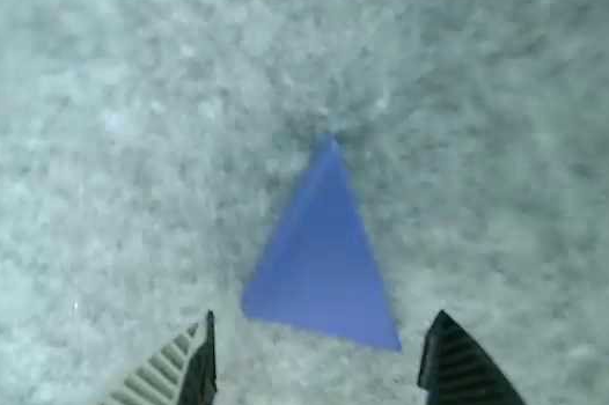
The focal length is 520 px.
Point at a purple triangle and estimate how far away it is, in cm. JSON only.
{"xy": [322, 257], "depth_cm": 12.6}
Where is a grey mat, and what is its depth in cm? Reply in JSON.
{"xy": [39, 159], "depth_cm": 11.0}
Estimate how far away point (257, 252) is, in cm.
12.9
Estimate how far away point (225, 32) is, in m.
0.098
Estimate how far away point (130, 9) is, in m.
0.094
